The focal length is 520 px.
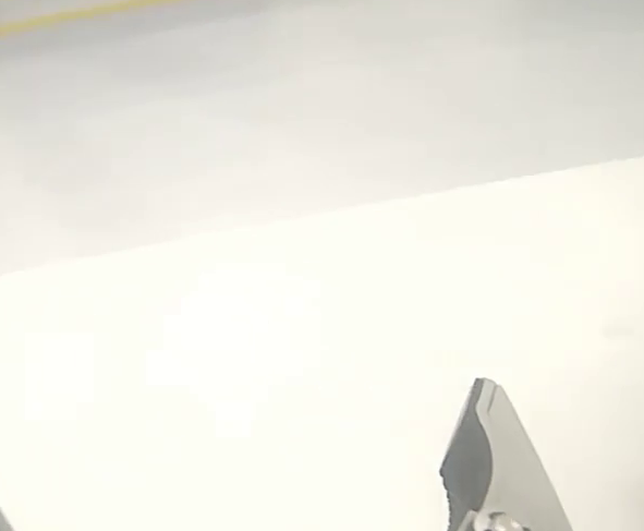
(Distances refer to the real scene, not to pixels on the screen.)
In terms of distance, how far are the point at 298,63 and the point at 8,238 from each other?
4.228 ft

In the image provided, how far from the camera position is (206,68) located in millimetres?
2200

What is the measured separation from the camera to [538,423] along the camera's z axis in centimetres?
35.6

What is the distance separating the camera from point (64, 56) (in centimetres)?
232.0

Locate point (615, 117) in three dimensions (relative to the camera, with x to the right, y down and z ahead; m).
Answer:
(0.933, -0.464, 1.923)

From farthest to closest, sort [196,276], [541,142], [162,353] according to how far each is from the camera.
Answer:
1. [541,142]
2. [196,276]
3. [162,353]

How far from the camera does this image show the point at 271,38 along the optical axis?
235.7 centimetres

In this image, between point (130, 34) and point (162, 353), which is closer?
point (162, 353)

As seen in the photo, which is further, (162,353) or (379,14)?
(379,14)

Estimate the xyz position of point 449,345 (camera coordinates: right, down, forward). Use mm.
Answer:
(93, 59, 400)

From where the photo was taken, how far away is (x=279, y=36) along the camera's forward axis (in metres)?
2.37

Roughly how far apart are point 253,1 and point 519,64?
123.7 cm

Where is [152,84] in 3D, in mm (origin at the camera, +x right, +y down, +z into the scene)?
(-668, -712, 2120)

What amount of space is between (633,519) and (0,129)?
7.422 feet

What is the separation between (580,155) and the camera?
1778mm

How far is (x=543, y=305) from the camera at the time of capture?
0.43 m

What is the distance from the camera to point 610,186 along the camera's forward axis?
53.6 cm

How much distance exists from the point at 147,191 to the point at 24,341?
4.418ft

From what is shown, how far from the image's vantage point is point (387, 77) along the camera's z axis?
6.920ft

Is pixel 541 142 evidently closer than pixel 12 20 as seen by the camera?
Yes

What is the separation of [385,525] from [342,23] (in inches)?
95.70

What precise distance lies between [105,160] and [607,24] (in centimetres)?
203.0

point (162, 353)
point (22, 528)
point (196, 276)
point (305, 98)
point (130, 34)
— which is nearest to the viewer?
point (22, 528)
